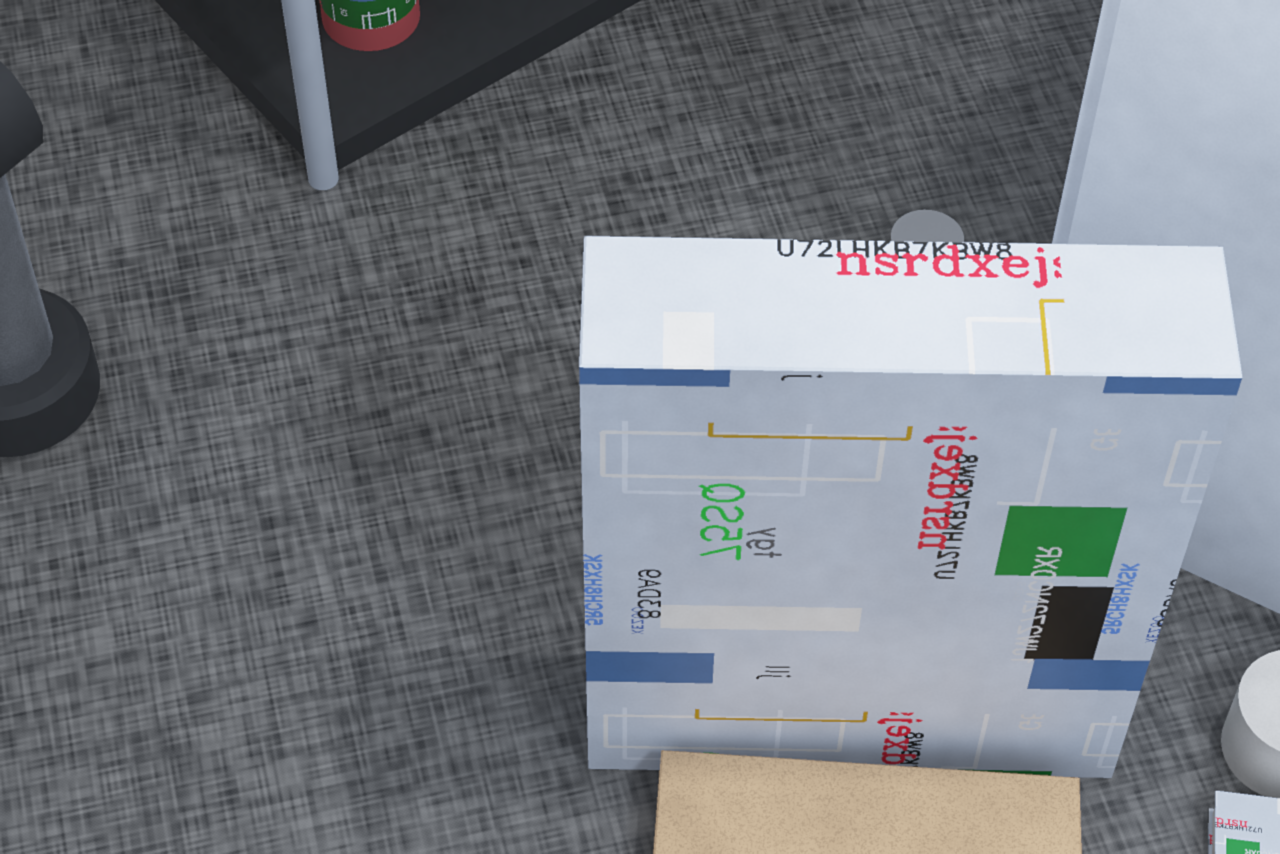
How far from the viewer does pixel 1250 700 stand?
1018 mm

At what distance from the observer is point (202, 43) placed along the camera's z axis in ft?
4.15

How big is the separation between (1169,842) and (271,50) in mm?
569

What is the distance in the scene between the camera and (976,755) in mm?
1024

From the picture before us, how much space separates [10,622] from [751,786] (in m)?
0.32

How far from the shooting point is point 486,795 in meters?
1.03

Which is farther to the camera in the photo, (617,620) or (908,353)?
(617,620)

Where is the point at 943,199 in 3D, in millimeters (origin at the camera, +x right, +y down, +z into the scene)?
(144, -108, 1217)

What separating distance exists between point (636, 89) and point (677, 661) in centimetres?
38.5

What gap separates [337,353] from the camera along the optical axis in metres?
1.16

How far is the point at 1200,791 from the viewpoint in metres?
1.03

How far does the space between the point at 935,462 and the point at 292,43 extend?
419mm

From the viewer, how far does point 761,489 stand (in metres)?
0.87

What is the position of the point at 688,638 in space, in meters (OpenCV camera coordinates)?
(0.018, 0.079, 0.955)

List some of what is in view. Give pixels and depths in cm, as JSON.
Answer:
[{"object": "box", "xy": [889, 493], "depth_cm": 87.5}]

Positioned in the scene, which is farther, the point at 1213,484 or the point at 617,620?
the point at 1213,484

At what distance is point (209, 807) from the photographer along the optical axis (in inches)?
40.50

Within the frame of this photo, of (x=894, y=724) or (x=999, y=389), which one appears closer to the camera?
(x=999, y=389)
